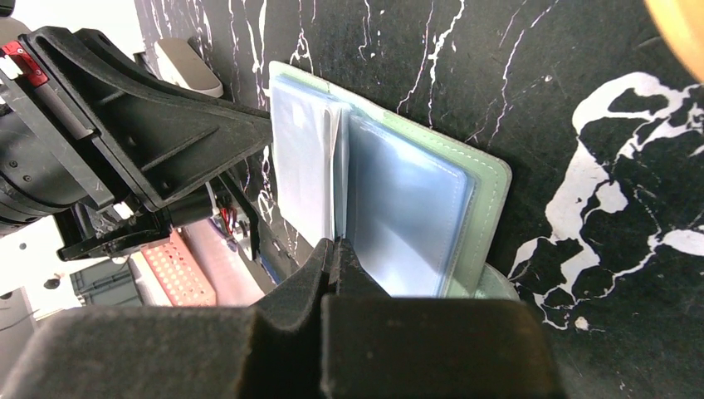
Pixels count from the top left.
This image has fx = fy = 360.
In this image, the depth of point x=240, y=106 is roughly 22.5 cm.
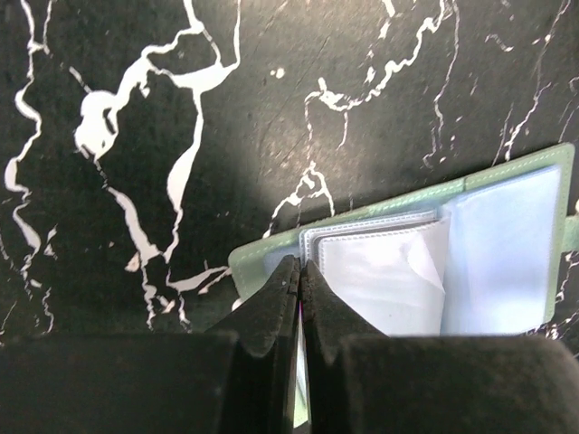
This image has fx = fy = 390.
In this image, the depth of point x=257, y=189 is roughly 14.1 cm.
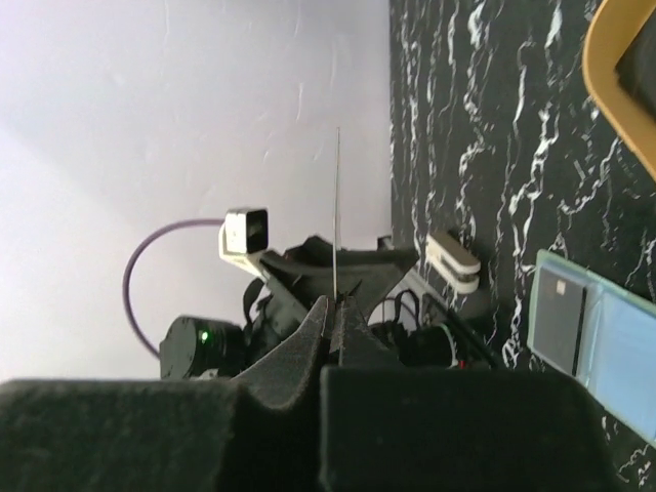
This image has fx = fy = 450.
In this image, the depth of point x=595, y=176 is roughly 32.8 cm.
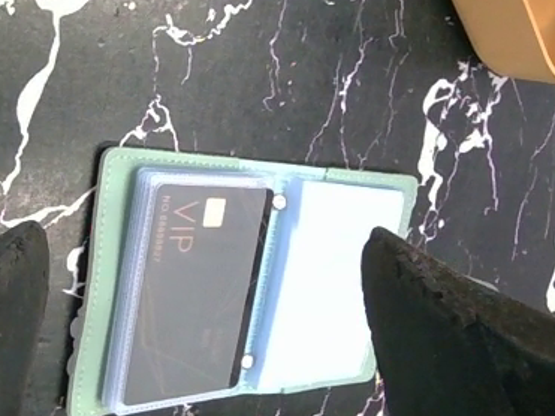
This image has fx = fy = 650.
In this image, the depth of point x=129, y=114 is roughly 22.7 cm.
